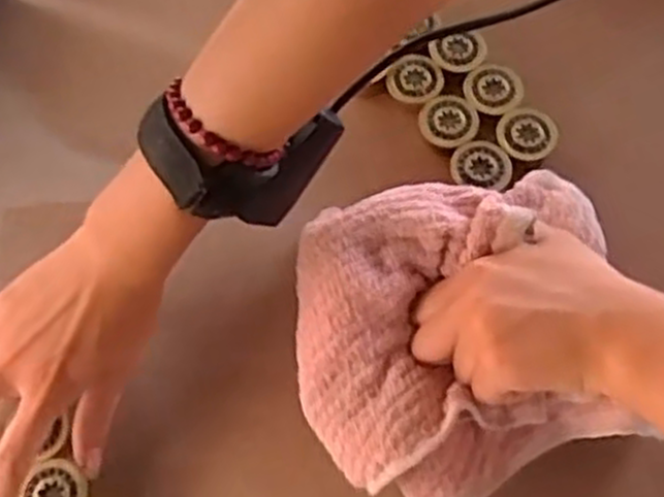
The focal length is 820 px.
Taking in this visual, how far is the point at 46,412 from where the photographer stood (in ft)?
1.288

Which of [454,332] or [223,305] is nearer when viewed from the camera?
[454,332]

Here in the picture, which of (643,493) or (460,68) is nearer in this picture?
(643,493)

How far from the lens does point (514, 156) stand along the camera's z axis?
47.3 centimetres

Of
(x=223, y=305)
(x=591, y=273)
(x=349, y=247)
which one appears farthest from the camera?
(x=223, y=305)

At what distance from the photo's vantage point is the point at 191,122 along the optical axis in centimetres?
34.5

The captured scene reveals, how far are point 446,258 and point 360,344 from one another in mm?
61

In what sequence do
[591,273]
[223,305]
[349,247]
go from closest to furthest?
1. [591,273]
2. [349,247]
3. [223,305]

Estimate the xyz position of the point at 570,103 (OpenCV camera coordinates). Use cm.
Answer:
(14.4, -8.8, 49.4)

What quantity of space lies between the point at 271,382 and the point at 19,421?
128 mm

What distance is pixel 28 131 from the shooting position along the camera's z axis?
1.674 feet

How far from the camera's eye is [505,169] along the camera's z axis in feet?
1.542

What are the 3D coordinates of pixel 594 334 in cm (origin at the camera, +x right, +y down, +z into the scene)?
(11.3, 3.7, 35.7)

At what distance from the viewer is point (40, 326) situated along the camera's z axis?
0.393 m

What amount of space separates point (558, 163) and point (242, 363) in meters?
0.221

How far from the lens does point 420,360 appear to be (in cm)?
41.2

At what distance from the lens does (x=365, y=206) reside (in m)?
0.424

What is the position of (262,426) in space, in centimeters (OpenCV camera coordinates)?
(-3.6, 9.3, 43.8)

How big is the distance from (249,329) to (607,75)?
0.863ft

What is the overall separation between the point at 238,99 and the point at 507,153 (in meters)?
0.201

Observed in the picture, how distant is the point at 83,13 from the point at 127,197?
0.236 meters

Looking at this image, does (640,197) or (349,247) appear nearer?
(349,247)

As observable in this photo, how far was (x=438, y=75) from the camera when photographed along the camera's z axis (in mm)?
492
